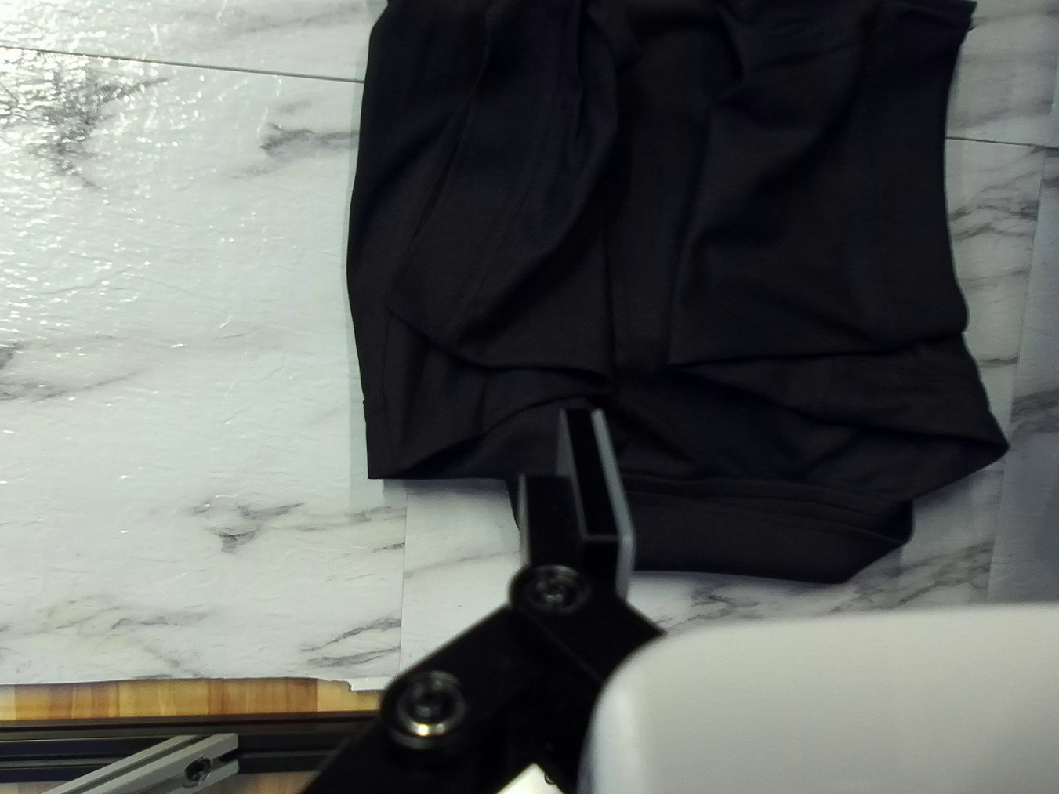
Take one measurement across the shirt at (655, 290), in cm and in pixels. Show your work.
Real span ≈ 27.9 cm
Endpoints: (349, 290), (959, 290)
Span in the image = 959 − 349 = 610 px
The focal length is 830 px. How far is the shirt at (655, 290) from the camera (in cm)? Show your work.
Distance = focal length × real span / span in the image = 830 × 27.9 / 610 = 38.0 cm
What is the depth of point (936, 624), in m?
0.08
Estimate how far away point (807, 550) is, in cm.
37.9
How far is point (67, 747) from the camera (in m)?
0.38
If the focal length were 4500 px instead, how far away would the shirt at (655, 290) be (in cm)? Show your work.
Distance = focal length × real span / span in the image = 4500 × 27.9 / 610 = 205.8 cm
